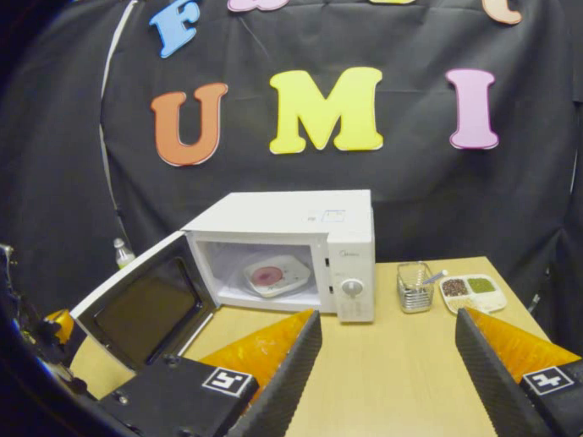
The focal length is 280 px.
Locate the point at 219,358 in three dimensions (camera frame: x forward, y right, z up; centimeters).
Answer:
(9.9, -3.6, -6.6)

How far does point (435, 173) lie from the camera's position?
0.74m

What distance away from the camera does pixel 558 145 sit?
55.4 cm

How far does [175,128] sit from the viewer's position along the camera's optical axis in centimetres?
86.5

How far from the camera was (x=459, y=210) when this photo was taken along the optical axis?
76.7cm

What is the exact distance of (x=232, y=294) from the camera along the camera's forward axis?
652 millimetres

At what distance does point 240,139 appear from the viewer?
0.85 m

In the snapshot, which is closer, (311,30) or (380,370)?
(380,370)

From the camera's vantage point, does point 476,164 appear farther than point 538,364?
Yes

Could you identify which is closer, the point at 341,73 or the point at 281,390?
the point at 281,390

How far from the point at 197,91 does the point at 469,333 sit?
98.8 centimetres

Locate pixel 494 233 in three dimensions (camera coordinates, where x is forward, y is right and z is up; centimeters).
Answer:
(75.5, 70.3, -6.9)

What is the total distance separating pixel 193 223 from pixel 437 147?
73.2 cm

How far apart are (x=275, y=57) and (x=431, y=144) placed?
60.6 cm

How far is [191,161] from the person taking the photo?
89.8 cm

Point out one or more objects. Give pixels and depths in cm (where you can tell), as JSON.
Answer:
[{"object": "microwave", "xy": [296, 237], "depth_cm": 51.7}, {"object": "divided snack tray", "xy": [473, 289], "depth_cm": 54.0}, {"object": "wooden table", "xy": [383, 397], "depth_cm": 35.1}, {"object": "wire basket", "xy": [413, 286]}]

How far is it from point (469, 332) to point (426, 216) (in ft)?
2.62

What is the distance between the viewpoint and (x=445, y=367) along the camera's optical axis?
1.227 ft
